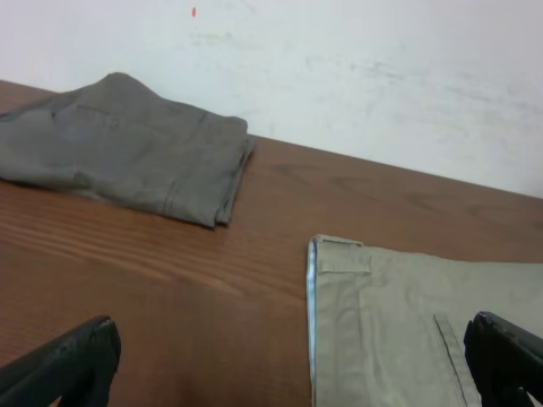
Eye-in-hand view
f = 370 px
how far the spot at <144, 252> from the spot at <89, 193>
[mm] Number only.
102

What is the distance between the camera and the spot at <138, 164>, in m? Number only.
0.40

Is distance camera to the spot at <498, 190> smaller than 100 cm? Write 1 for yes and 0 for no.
1

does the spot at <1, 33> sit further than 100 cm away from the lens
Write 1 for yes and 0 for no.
0

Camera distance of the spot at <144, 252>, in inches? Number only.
13

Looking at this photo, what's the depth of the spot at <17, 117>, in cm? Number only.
43

